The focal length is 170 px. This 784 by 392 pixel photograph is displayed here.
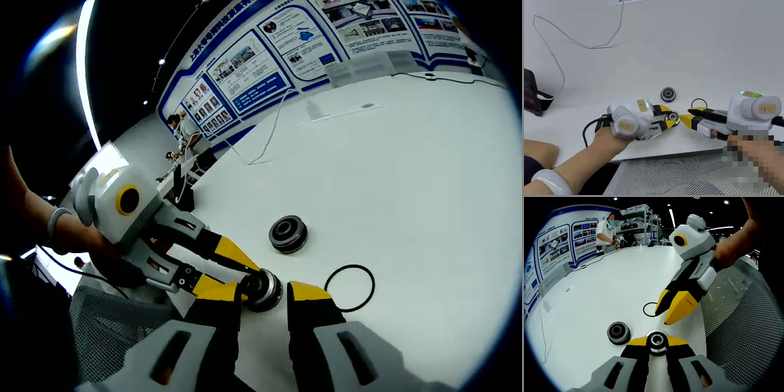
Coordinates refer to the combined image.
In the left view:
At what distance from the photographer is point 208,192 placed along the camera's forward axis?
516 mm

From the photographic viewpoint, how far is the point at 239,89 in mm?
2277

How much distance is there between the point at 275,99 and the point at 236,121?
922 mm

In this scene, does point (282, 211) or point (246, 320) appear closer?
point (246, 320)

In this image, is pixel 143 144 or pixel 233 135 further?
pixel 143 144

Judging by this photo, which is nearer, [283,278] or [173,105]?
[283,278]

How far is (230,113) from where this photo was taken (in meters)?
2.745

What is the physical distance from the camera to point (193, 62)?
82.64 inches

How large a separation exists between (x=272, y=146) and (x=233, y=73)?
2.408m

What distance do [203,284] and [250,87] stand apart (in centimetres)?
270.1

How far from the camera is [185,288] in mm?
129

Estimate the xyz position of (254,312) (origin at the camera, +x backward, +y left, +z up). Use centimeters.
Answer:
(-14.6, 1.0, -11.0)

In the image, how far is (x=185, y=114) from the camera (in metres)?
3.243

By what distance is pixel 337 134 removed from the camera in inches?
13.29

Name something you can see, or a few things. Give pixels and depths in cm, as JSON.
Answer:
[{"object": "wheel", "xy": [262, 290], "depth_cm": 14.1}]

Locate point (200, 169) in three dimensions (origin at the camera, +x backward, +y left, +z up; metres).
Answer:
(-2.287, 0.886, 0.452)

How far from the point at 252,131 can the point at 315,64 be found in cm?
153.6

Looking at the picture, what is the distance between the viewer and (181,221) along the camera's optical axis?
0.555 ft
